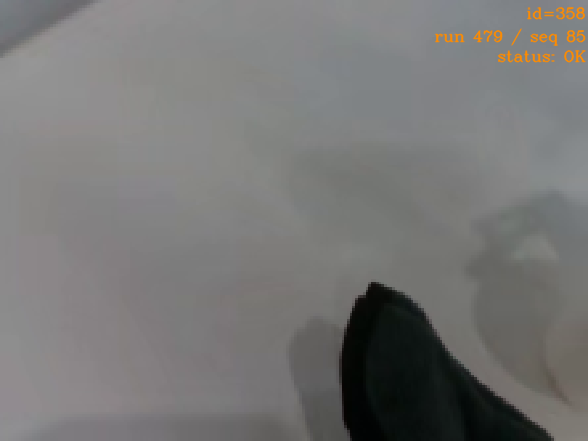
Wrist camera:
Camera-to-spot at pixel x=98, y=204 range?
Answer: 27.7 cm
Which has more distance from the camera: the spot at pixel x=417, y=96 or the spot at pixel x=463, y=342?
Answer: The spot at pixel x=417, y=96
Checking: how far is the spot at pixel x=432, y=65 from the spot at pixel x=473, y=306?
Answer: 17.6 cm
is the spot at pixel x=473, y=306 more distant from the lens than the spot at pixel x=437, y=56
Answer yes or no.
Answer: No
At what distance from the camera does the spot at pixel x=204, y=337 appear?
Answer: 24.3 cm
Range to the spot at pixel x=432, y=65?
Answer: 36.9 cm
